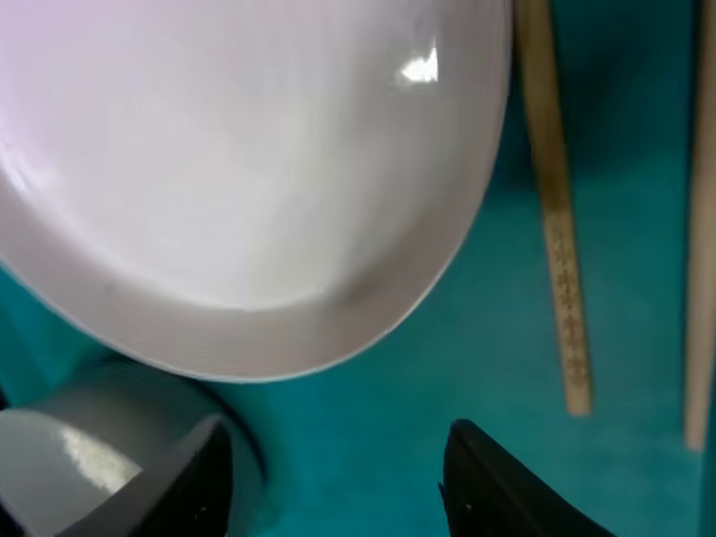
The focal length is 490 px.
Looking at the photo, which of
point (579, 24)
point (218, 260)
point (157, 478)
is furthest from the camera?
point (218, 260)

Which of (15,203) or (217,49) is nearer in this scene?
(217,49)

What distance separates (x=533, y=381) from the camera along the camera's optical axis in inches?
6.00

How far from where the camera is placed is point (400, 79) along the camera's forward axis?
119mm

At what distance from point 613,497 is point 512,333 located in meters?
0.070

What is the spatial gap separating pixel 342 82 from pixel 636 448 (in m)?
0.139

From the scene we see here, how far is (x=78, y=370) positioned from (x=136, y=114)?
14.4cm

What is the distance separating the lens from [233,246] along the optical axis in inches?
6.29

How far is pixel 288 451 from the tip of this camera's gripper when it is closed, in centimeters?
12.1

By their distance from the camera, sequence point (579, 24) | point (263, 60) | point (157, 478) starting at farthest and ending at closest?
point (263, 60), point (579, 24), point (157, 478)

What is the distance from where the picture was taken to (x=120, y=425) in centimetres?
16.9

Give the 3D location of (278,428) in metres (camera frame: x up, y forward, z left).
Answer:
(-0.067, 0.201, 0.033)

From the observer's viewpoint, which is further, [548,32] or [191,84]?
[191,84]

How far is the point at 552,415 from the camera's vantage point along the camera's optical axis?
15.6cm

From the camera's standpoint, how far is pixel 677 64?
0.106 meters

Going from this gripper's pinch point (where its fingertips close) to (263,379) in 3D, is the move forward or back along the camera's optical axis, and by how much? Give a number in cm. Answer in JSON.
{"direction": "forward", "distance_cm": 6.0}

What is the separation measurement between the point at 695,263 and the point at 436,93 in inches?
2.98

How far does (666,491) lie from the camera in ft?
0.512

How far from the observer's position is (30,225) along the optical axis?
0.174m

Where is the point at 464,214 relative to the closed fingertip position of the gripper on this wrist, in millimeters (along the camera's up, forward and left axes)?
(48, 29, -31)

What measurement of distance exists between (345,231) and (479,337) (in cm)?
5.3

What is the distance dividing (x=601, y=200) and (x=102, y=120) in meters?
0.150

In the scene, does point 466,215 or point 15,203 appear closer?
point 466,215

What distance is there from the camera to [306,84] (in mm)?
127

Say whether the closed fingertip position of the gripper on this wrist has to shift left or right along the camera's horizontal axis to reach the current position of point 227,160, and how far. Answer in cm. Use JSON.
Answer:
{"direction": "left", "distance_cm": 3.5}

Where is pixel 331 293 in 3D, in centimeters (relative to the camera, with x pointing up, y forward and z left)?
(-0.8, 15.4, 0.8)

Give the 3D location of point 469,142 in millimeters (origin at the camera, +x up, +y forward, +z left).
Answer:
(32, 123, -28)
